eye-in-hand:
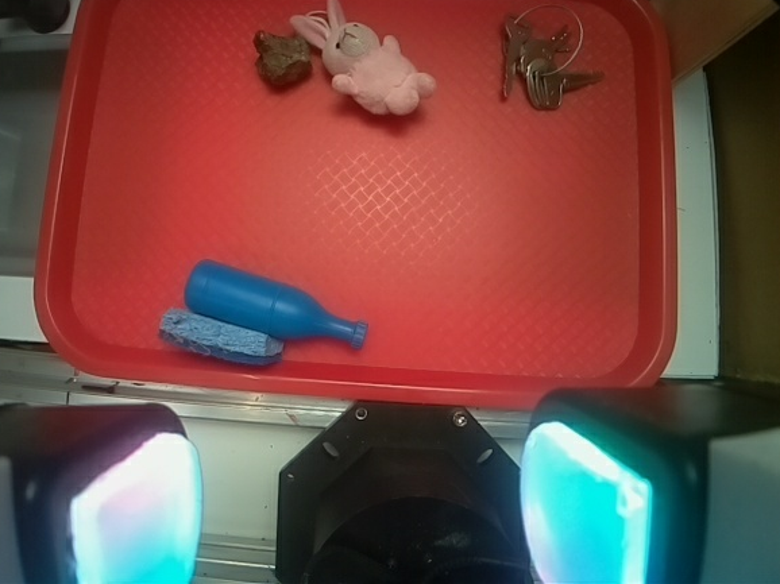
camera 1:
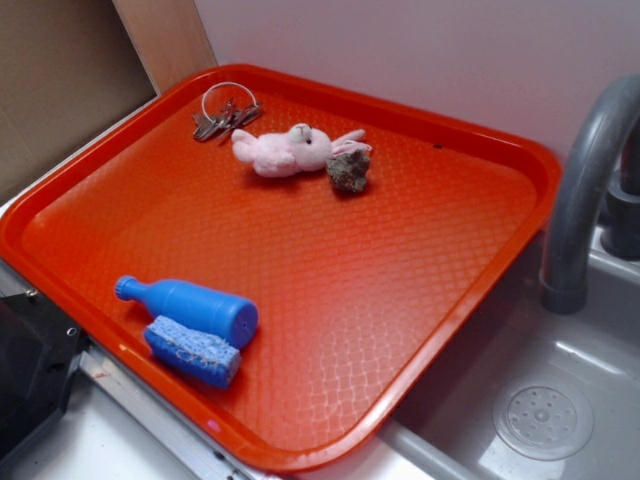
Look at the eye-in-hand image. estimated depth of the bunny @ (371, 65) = 27.1 centimetres
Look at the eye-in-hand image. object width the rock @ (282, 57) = 3.6 centimetres
